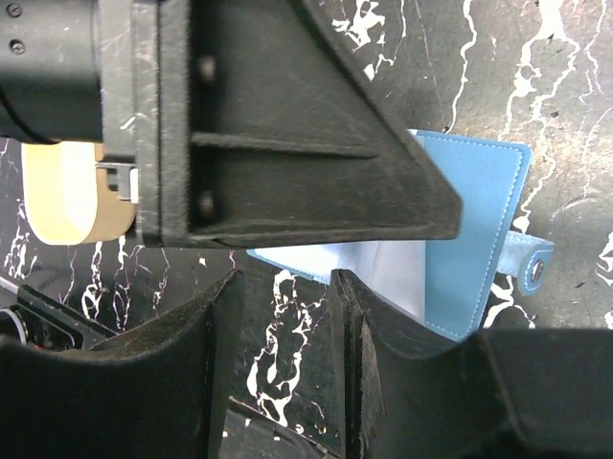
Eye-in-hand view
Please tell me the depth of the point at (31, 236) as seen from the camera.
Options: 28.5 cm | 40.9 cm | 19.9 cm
40.9 cm
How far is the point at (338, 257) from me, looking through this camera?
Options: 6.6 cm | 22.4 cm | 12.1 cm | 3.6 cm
22.4 cm
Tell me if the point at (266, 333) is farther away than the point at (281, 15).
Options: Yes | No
Yes
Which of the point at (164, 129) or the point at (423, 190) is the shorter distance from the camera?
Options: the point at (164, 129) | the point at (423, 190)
the point at (164, 129)
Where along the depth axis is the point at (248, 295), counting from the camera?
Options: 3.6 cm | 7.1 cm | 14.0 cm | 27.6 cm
27.6 cm
